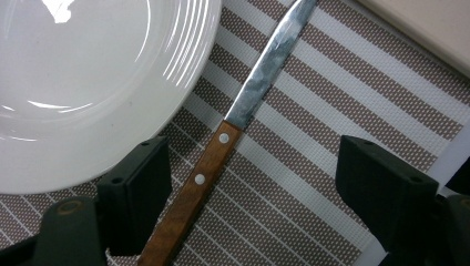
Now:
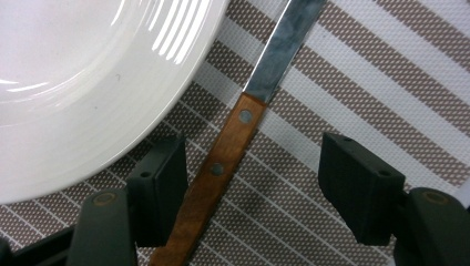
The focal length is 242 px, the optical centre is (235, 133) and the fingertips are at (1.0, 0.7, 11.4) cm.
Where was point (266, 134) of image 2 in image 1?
[242, 154]
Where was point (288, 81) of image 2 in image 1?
[260, 113]
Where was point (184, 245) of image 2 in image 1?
[169, 243]
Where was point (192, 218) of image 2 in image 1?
[177, 219]
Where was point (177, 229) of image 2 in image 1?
[165, 228]
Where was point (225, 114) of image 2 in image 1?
[210, 137]
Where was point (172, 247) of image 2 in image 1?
[159, 244]
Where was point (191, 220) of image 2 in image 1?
[176, 220]
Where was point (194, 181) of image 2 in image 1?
[181, 189]
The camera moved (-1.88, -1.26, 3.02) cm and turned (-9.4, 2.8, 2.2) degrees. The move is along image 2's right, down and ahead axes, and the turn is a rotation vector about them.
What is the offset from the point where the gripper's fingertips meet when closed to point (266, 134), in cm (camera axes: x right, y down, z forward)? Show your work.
In image 1: (242, 154)
Lens distortion: small
With the camera's turn undone = (242, 154) rotated by (9.4, -2.8, -2.2) degrees = (230, 114)
Shift in x = 230 - 266 = -36 px
Pixels from centre = 230 - 235 = -5 px
Depth = (focal length · move right - pixels from centre · move ahead) / shift = (242 · (-1.88) - (-5) · 3.02) / (-36) = (-454.96 - (-15.1)) / (-36) = -439.86 / (-36) = 12.2 cm
Right of the camera = (x - centre x) · depth / focal length = (266 - 235) · 12.2 / 242 = 1.6 cm
Down from the camera = (y - centre y) · depth / focal length = (134 - 133) · 12.2 / 242 = 0.1 cm
From the fingertips = (right, down, depth) - fingertips = (1.6, 0.1, 12.2) - (1.0, 0.7, 11.4) = (0.6, -0.6, 0.8) cm
Would the fingertips close on that exact spot? maybe
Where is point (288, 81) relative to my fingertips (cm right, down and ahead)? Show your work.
In image 1: (260, 113)
Lens distortion: small
With the camera's turn undone = (260, 113) rotated by (9.4, -2.8, -2.2) degrees = (247, 72)
Shift in x = 247 - 288 = -41 px
Pixels from centre = 247 - 235 = 12 px
Depth = (focal length · move right - pixels from centre · move ahead) / shift = (242 · (-1.88) - 12 · 3.02) / (-41) = (-454.96 - 36.24) / (-41) = -491.2 / (-41) = 12.0 cm
Right of the camera = (x - centre x) · depth / focal length = (288 - 235) · 12.0 / 242 = 2.6 cm
Down from the camera = (y - centre y) · depth / focal length = (81 - 133) · 12.0 / 242 = -2.6 cm
From the fingertips = (right, down, depth) - fingertips = (2.6, -2.6, 12.0) - (1.0, 0.7, 11.4) = (1.6, -3.3, 0.6) cm
Would the fingertips close on that exact spot? no
